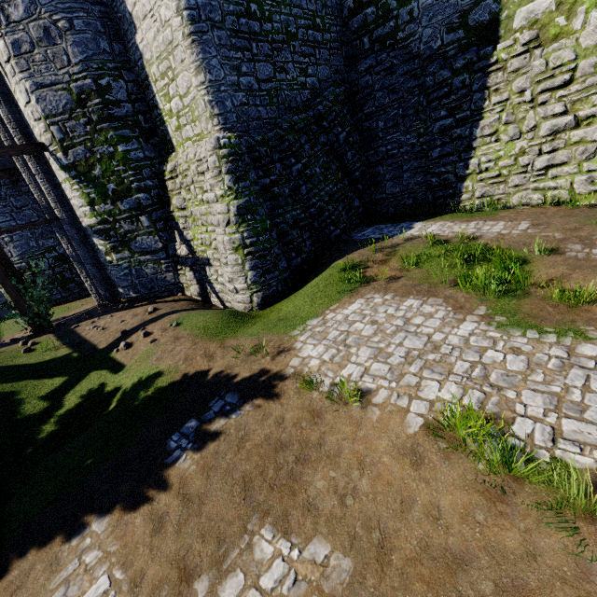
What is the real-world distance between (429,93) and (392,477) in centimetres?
1414

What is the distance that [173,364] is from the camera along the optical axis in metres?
8.09

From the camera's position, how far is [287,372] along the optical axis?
6.42 metres

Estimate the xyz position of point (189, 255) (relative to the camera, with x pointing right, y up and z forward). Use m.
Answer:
(-4.74, 1.89, 13.01)

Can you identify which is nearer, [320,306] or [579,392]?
[579,392]

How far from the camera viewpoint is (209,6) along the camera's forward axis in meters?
9.05

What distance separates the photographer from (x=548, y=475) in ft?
11.1

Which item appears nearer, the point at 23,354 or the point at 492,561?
the point at 492,561

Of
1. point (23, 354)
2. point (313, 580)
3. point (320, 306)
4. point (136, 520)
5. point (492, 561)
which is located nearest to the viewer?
point (492, 561)

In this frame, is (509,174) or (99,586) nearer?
(99,586)

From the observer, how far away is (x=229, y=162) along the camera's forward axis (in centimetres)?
949

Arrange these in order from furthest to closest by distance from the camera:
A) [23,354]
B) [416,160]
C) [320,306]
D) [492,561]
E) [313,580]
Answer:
[416,160] → [23,354] → [320,306] → [313,580] → [492,561]

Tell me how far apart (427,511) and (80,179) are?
1530cm

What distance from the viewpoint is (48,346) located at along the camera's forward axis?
34.3 feet

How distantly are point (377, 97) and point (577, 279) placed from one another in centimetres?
1130

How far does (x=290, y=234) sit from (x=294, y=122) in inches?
174

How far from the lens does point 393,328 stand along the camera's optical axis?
6676 millimetres

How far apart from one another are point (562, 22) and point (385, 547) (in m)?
14.9

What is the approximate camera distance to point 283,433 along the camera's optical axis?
5.31 metres

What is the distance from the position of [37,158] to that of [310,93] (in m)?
11.8

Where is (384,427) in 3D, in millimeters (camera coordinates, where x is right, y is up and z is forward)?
(1348, -2019, 4664)

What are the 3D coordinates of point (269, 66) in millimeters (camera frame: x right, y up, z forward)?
(-1066, 8409, 10828)

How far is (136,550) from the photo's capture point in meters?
4.26
